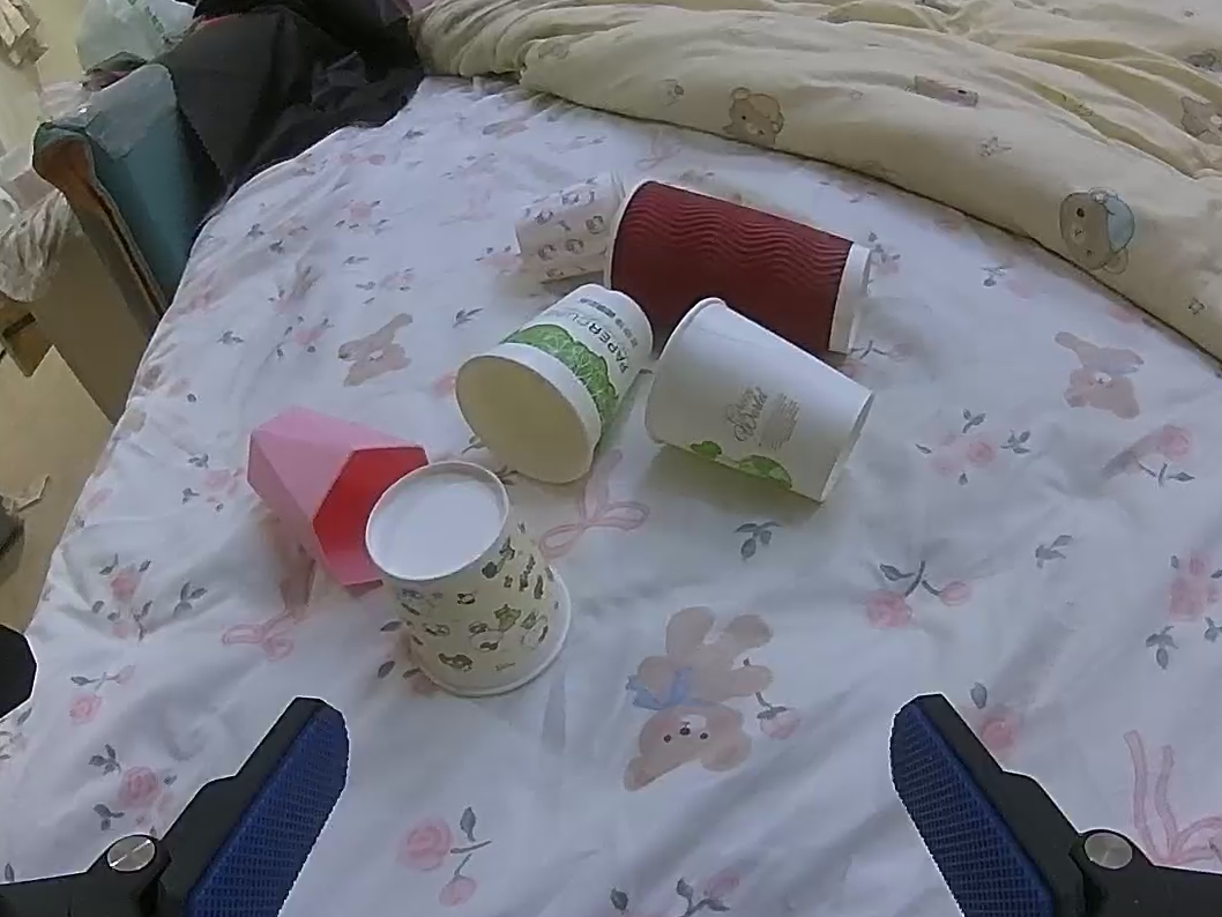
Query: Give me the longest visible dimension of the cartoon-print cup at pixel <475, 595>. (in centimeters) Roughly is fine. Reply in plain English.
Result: 9 cm, roughly.
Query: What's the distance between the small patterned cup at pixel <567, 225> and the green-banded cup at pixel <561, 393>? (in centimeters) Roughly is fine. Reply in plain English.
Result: The distance is about 17 cm.
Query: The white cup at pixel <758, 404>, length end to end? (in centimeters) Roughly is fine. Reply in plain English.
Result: Roughly 8 cm.
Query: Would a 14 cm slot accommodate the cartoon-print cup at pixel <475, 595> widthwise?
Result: yes
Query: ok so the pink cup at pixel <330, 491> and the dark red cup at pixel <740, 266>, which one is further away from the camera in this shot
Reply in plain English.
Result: The dark red cup, it's more distant.
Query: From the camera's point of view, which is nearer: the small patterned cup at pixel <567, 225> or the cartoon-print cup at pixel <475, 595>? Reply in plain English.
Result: It looks like the cartoon-print cup is nearer.
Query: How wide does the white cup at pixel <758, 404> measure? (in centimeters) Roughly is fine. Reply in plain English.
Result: 6 cm wide.
